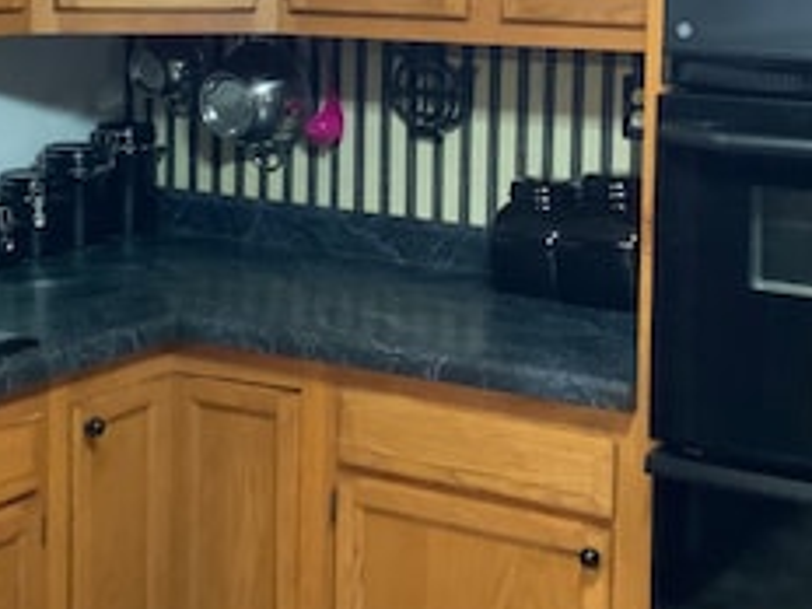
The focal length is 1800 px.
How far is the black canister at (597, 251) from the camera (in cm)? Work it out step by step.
Edge pixels: (600, 173), (596, 308)
True size ≈ 22.6 cm
Size in the image = √((600 − 596)² + (308 − 173)²) = 135 px
Distance from the camera = focal length × true size ÷ size in the image = 1800 × 22.6 ÷ 135 = 301.3 cm
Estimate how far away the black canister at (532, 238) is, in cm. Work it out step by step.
Edge pixels: (532, 176), (532, 298)
True size ≈ 21.1 cm
Size in the image = 298 − 176 = 122 px
Distance from the camera = focal length × true size ÷ size in the image = 1800 × 21.1 ÷ 122 = 311.3 cm
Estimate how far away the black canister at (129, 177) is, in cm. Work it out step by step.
Edge pixels: (115, 118), (148, 232)
True size ≈ 24.1 cm
Size in the image = √((148 − 115)² + (232 − 118)²) = 119 px
Distance from the camera = focal length × true size ÷ size in the image = 1800 × 24.1 ÷ 119 = 364.5 cm
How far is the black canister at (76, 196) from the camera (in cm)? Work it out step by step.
Edge pixels: (75, 141), (75, 250)
True size ≈ 21.4 cm
Size in the image = 250 − 141 = 109 px
Distance from the camera = focal length × true size ÷ size in the image = 1800 × 21.4 ÷ 109 = 353.4 cm
